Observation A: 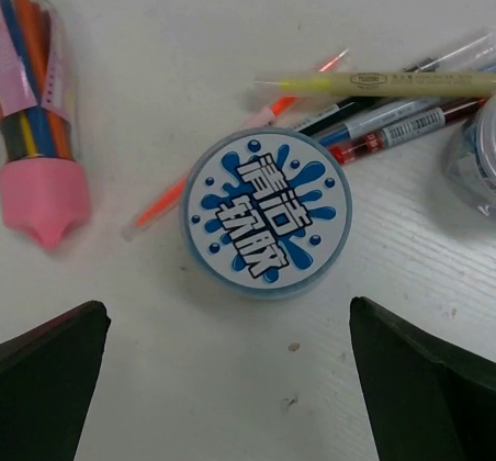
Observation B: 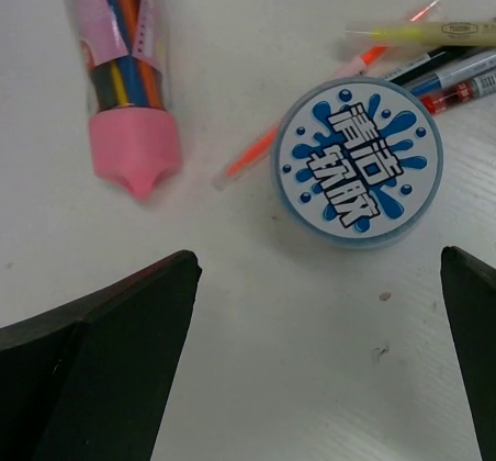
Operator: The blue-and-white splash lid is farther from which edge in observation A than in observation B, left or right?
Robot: right
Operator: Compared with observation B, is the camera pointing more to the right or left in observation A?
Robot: right
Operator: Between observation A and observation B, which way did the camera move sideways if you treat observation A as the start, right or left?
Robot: left
